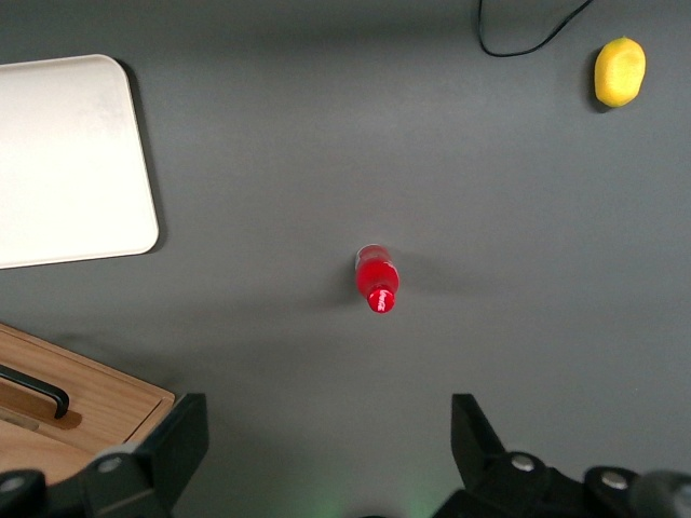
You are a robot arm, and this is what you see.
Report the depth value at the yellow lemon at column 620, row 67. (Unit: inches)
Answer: 21.4 in.
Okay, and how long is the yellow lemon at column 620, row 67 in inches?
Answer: 3.4 in.
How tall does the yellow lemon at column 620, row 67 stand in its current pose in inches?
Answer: 1.4 in.
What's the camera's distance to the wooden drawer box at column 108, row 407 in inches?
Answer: 22.6 in.
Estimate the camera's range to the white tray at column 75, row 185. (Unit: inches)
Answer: 23.1 in.
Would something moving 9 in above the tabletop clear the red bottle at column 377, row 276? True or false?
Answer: True.
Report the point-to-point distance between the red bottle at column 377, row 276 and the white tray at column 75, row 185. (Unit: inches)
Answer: 17.7 in.
